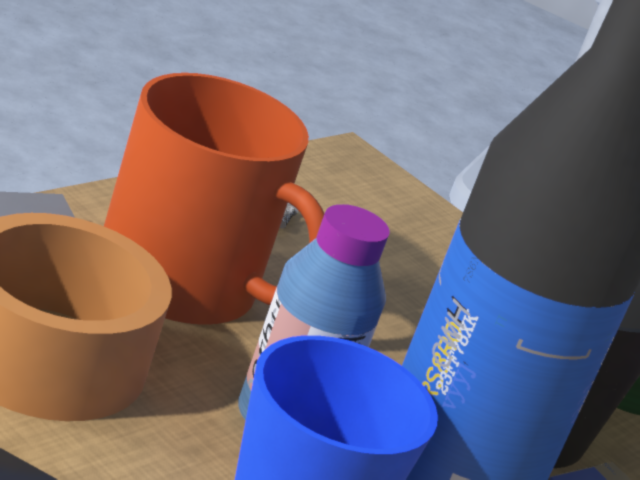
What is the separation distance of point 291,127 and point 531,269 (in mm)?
236

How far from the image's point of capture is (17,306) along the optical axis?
0.732 meters

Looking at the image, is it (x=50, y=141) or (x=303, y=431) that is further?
(x=50, y=141)

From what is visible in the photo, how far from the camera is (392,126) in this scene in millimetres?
3007

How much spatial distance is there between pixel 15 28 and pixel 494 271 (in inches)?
91.50

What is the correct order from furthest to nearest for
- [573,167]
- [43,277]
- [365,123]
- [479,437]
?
[365,123] → [43,277] → [479,437] → [573,167]

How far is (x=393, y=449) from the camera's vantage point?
0.651 m

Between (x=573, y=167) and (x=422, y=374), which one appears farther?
(x=422, y=374)

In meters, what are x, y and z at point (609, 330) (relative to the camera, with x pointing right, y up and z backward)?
(0.115, -0.036, -0.682)

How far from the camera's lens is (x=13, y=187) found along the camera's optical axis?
244.3 centimetres

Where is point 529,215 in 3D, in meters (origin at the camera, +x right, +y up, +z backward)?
(0.080, 0.009, -0.651)

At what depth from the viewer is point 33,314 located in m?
0.730

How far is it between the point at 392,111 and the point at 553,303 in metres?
2.414

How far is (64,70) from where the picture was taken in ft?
9.211

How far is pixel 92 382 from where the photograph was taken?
0.747 metres

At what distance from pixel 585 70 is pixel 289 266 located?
0.598 feet

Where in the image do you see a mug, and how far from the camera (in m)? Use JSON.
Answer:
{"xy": [210, 191], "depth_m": 0.812}

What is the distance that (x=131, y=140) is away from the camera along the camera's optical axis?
0.833 m
